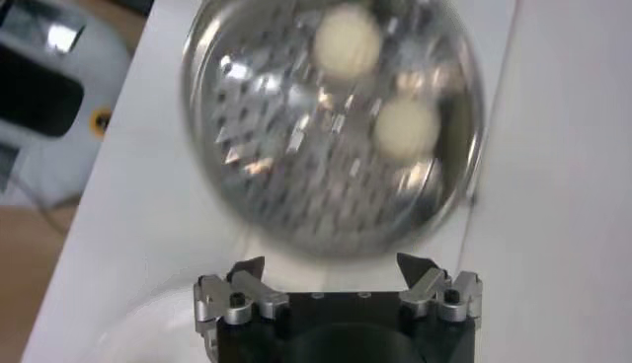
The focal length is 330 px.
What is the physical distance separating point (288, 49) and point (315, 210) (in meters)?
0.178

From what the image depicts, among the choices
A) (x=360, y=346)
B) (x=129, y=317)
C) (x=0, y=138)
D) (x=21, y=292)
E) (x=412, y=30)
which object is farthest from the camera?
(x=21, y=292)

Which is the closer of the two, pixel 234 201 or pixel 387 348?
pixel 387 348

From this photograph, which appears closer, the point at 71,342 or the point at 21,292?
the point at 71,342

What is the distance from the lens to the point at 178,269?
17.84 inches

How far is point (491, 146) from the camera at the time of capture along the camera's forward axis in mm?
603

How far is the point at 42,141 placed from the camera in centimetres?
83.5

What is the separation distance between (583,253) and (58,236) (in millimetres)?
1383

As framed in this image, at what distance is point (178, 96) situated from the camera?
1.530 ft

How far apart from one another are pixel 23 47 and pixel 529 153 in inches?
46.68

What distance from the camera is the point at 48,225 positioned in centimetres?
105.8

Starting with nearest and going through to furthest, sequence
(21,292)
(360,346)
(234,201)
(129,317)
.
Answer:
(360,346), (234,201), (129,317), (21,292)

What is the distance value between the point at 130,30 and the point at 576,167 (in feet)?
4.234

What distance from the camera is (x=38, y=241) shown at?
104.8 centimetres

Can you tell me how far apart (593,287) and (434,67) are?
0.399 metres

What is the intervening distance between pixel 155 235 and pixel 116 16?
1008mm

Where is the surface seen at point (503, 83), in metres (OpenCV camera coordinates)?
(0.354, -0.200, 0.618)

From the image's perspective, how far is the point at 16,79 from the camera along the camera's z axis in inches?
31.74

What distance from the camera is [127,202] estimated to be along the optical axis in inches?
17.31

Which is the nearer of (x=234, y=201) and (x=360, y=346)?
(x=360, y=346)

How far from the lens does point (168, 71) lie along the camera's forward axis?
1.519 feet

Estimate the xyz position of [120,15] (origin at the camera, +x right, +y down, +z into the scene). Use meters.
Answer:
(-0.664, -0.580, 1.083)

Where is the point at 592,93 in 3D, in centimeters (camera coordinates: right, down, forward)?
(43.0, -14.8, 50.6)
